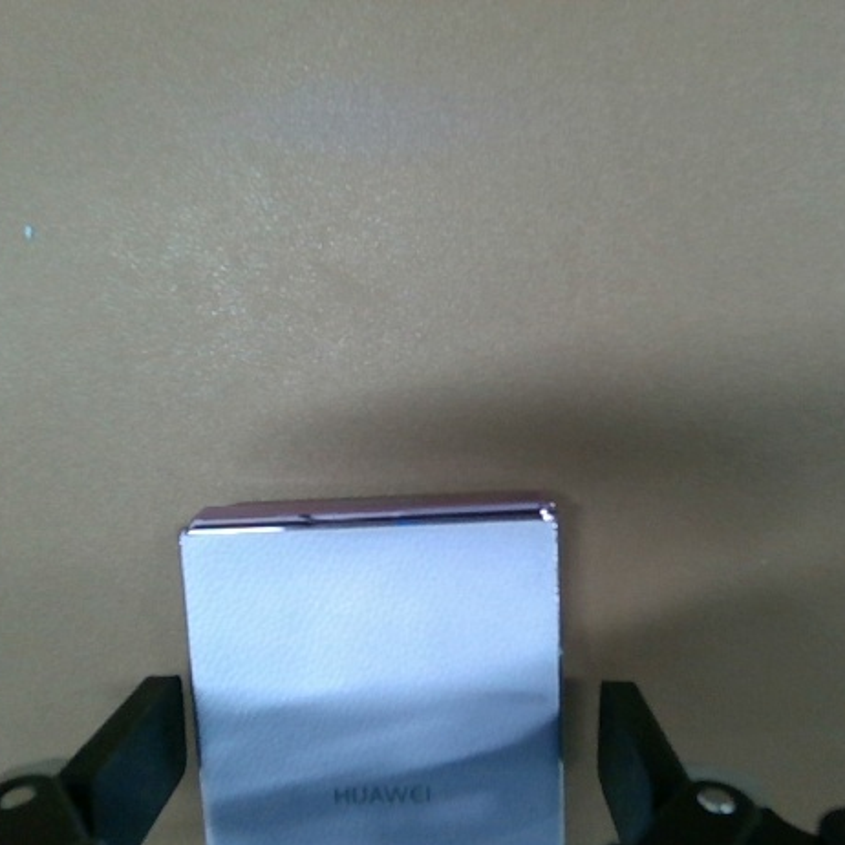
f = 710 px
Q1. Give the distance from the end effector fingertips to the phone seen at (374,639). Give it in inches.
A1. 1.3 in

